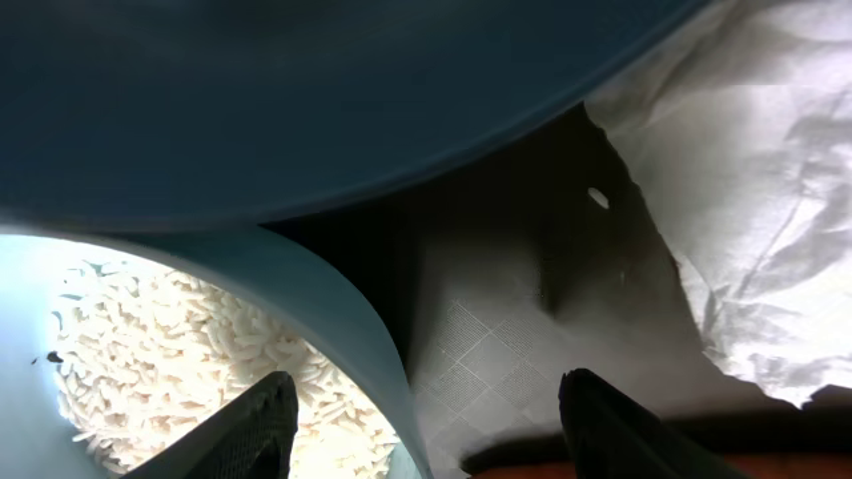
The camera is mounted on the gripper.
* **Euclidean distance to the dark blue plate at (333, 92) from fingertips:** 6.5 centimeters
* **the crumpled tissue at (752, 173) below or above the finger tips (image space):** Above
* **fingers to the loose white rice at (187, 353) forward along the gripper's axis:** 1.3 centimeters
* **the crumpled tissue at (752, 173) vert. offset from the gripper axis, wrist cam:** Up: 5.0 centimeters
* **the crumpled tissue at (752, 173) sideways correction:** Right: 5.7 centimeters
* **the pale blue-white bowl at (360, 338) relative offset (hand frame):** Left: 1.2 centimeters, up: 2.1 centimeters, back: 0.8 centimeters
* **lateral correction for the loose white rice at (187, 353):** Left
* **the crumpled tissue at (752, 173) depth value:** 7.5 centimeters
